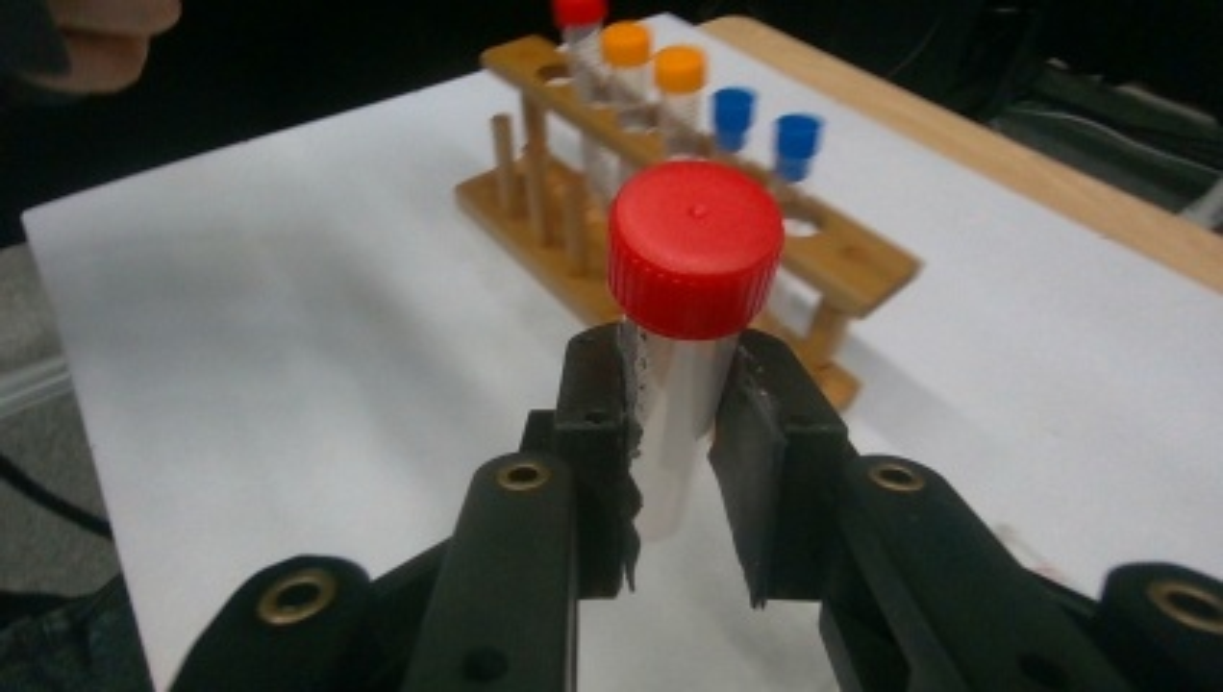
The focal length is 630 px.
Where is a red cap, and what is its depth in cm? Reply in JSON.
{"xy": [693, 220], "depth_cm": 6.2}
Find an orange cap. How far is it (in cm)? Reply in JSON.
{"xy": [682, 59], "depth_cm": 23.6}
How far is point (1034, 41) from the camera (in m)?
1.318
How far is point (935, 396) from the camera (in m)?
0.291
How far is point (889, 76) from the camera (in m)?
1.400
